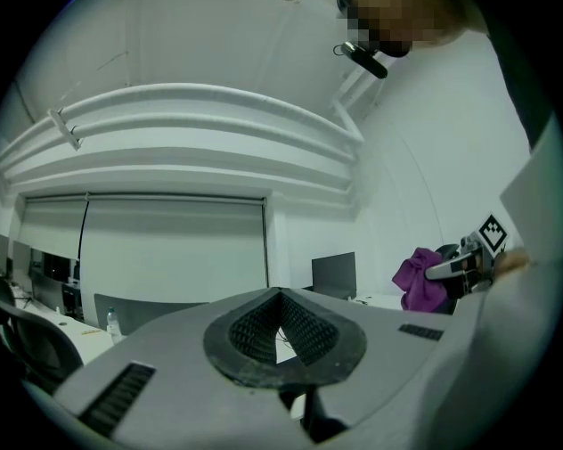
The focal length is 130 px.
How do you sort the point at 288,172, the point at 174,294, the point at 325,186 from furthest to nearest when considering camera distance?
the point at 325,186 > the point at 288,172 > the point at 174,294

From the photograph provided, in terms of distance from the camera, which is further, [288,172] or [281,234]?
[288,172]

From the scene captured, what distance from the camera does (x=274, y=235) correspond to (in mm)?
1018

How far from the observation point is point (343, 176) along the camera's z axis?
1402 millimetres

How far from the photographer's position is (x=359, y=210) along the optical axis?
1433 mm

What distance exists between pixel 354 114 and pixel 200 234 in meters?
2.389

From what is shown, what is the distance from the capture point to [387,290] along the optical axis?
3.552 ft

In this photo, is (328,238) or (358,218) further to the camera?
(358,218)

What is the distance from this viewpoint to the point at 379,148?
1.221m

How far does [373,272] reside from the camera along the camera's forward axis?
1248 mm

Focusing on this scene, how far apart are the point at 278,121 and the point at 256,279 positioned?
1.701 meters

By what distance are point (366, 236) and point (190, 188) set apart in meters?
1.769

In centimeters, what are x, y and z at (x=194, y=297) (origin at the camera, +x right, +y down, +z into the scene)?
(-64.2, 53.9, 82.7)

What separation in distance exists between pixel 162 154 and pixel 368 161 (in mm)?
2038

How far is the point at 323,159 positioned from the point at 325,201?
461 millimetres

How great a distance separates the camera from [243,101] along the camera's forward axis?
0.534 metres

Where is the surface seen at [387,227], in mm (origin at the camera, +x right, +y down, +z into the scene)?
(1076, 31, 1167)

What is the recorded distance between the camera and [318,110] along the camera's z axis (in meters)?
1.647

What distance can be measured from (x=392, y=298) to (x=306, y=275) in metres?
0.825

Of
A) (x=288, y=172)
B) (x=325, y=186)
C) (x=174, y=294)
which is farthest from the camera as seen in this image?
(x=325, y=186)

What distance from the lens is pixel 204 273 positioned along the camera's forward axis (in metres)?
0.903

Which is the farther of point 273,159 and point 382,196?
point 382,196

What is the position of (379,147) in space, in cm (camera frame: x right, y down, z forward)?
(113.5, -88.9, 121.0)
